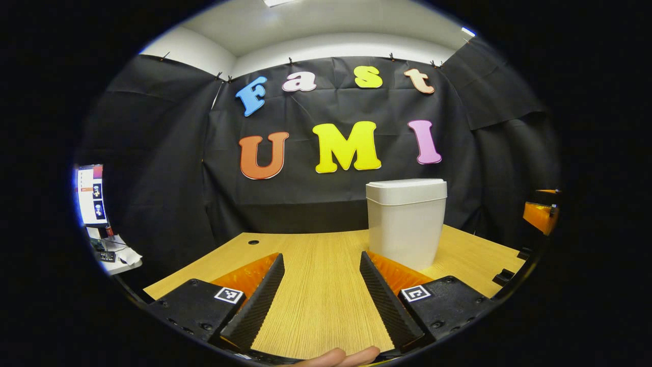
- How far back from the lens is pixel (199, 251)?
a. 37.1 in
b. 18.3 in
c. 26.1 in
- c
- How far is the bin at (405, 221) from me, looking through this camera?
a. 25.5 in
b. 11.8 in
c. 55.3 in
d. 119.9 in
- b
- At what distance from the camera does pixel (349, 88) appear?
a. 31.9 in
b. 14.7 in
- a
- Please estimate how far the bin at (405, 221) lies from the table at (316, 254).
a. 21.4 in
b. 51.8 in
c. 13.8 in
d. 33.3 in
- c
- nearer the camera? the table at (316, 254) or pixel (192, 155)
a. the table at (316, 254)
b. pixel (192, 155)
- a
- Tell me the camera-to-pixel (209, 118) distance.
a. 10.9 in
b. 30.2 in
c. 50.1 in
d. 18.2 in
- b
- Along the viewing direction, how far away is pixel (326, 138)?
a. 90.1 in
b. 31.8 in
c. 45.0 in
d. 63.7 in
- b
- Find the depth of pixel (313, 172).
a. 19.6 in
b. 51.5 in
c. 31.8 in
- c
